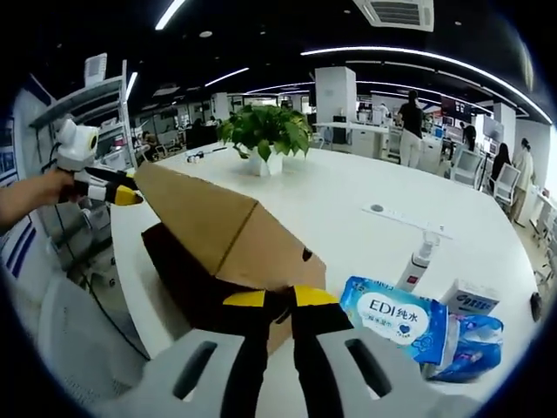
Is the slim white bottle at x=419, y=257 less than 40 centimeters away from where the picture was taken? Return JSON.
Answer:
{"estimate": true}
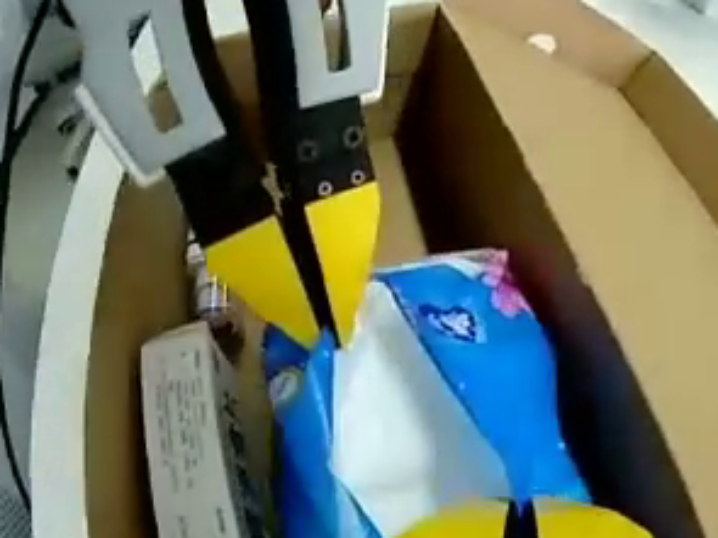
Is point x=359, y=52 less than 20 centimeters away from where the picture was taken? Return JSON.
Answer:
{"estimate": true}
